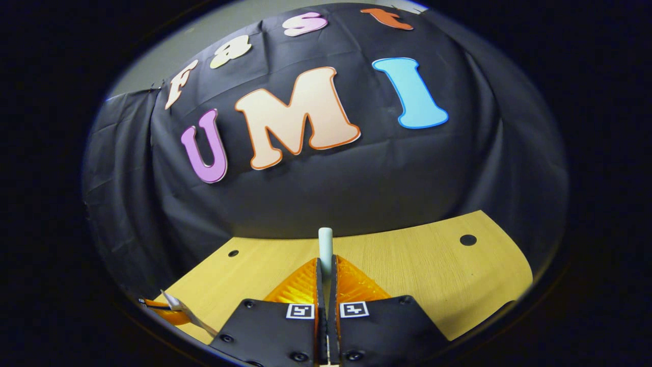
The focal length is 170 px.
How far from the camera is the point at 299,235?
1.907 feet

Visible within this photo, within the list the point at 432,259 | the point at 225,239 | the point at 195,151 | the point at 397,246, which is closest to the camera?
the point at 432,259

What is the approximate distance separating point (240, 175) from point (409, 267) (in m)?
0.62

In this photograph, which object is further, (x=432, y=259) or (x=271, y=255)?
(x=271, y=255)

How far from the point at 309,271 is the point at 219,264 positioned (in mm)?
611

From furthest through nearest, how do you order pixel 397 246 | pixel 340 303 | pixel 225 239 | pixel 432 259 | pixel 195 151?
pixel 225 239 > pixel 195 151 > pixel 397 246 > pixel 432 259 > pixel 340 303

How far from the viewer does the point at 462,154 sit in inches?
14.44

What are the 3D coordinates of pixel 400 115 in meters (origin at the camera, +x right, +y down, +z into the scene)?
(0.204, -0.226, 0.381)

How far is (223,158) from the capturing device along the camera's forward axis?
0.52 m

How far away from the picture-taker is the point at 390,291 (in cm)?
26.0

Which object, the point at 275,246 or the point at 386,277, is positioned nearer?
the point at 386,277

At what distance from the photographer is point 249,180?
53.8 cm

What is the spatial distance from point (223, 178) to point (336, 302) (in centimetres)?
63.9

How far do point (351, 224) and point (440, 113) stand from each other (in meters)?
0.49

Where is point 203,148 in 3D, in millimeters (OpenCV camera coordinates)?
(-494, -180, 497)

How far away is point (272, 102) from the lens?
17.13 inches

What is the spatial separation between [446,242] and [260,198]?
0.62 metres

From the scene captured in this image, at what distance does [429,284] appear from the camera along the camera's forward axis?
0.23 meters

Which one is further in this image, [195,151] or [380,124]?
[195,151]

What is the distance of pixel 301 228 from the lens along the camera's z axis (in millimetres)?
570

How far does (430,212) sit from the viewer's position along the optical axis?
0.45 meters

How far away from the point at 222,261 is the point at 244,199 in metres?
0.32

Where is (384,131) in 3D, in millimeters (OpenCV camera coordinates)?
(160, -175, 407)
